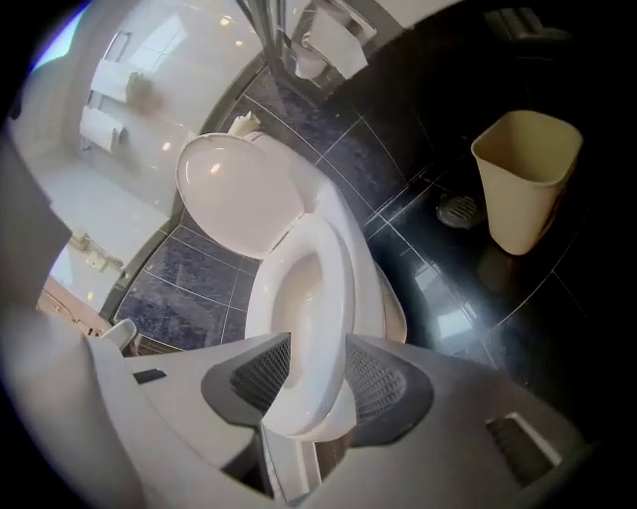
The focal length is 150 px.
Question: The spot at column 284, row 309 is how far from the camera?
Answer: 43.6 cm

Question: Of the two, the spot at column 401, row 155 and the spot at column 204, row 239, which one is farther back?
Answer: The spot at column 204, row 239

Question: Is the spot at column 193, row 342 further away from the camera than the spot at column 352, row 194? Reply YES or NO.
Answer: NO

Question: does the spot at column 191, row 224 sit further than 110 cm away from the lens
Reply YES or NO.
Answer: NO

Question: How long would a straight line from the spot at column 401, row 155 to the spot at column 204, row 239 be?
Answer: 108.6 cm

Question: dist the spot at column 191, row 224 to the spot at column 284, row 309?
Answer: 69.8 cm

Question: Report the point-to-point distance between the spot at column 393, row 171 and the spot at column 352, row 194.
Answer: 23.1 cm

